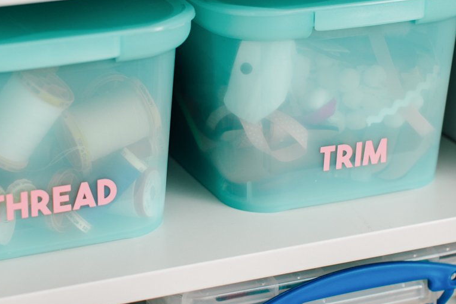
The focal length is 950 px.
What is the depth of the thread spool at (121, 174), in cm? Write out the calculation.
Edge pixels: (68, 215), (162, 214)
Real span ~ 7.7 cm
Apparent span = sqrt((162 - 68)**2 + (215 - 214)**2) = 94 px
Distance = focal length * real span / apparent span = 950 * 7.7 / 94 = 77.8 cm
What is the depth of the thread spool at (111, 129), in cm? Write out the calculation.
Edge pixels: (70, 155), (157, 108)
Real span ~ 7.8 cm
Apparent span = sqrt((157 - 70)**2 + (155 - 108)**2) = 99 px
Distance = focal length * real span / apparent span = 950 * 7.8 / 99 = 74.8 cm
